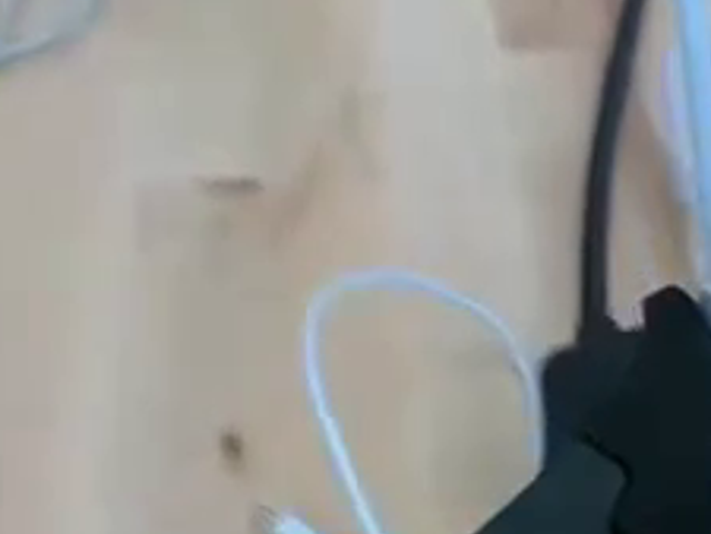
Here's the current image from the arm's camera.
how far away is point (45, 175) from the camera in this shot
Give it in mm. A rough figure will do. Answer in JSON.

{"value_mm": 350}

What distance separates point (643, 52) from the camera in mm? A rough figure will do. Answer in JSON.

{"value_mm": 344}

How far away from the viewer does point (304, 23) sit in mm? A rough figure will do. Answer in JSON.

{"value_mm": 373}

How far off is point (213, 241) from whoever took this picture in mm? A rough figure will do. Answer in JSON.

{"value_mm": 328}

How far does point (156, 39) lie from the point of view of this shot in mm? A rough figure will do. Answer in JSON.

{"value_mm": 377}

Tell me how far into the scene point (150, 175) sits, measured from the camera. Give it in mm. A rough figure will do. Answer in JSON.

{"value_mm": 344}

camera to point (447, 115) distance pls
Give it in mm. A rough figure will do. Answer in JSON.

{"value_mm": 341}

